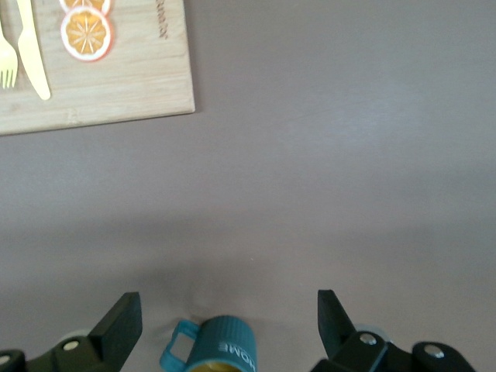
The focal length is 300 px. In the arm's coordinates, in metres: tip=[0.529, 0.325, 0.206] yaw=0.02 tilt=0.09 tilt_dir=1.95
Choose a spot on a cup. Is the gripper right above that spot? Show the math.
Cup: pixel (225, 346)
Spot straight below the gripper: (244, 229)
Offset right in the image: about -0.019 m
Offset up in the image: about -0.110 m
Image right, in the arm's axes = (cos(yaw), sin(yaw)) = (cos(0.02), sin(0.02)) = (1.000, 0.020)
Image up, in the arm's axes = (-sin(yaw), cos(yaw)) = (-0.020, 1.000)
Move = offset right * image right + offset up * image up = -0.019 * (1.000, 0.020) + (-0.110) * (-0.020, 1.000) = (-0.017, -0.110) m
New position = tip + move = (0.529, 0.325) + (-0.017, -0.110) = (0.512, 0.215) m
Length of the move = sqrt((-0.017)^2 + (-0.110)^2) = 0.111 m
Lined up (within 0.02 m)? 0.111 >= 0.02, so no
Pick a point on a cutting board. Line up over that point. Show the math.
Cutting board: pixel (142, 80)
Spot straight below the gripper: (244, 229)
Offset right in the image: about -0.115 m
Offset up in the image: about 0.177 m
Image right, in the arm's axes = (cos(yaw), sin(yaw)) = (cos(0.02), sin(0.02)) = (1.000, 0.020)
Image up, in the arm's axes = (-sin(yaw), cos(yaw)) = (-0.020, 1.000)
Move = offset right * image right + offset up * image up = -0.115 * (1.000, 0.020) + 0.177 * (-0.020, 1.000) = (-0.119, 0.175) m
New position = tip + move = (0.529, 0.325) + (-0.119, 0.175) = (0.410, 0.500) m
Length of the move = sqrt((-0.119)^2 + 0.175^2) = 0.212 m
Lined up already (within 0.02 m)? 0.212 >= 0.02, so no
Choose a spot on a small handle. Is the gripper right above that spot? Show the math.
Small handle: pixel (187, 329)
Spot straight below the gripper: (244, 229)
Offset right in the image: about -0.070 m
Offset up in the image: about -0.118 m
Image right, in the arm's axes = (cos(yaw), sin(yaw)) = (cos(0.02), sin(0.02)) = (1.000, 0.020)
Image up, in the arm's axes = (-sin(yaw), cos(yaw)) = (-0.020, 1.000)
Move = offset right * image right + offset up * image up = -0.070 * (1.000, 0.020) + (-0.118) * (-0.020, 1.000) = (-0.068, -0.119) m
New position = tip + move = (0.529, 0.325) + (-0.068, -0.119) = (0.461, 0.206) m
Length of the move = sqrt((-0.068)^2 + (-0.119)^2) = 0.137 m
Lined up (within 0.02 m)? 0.137 >= 0.02, so no
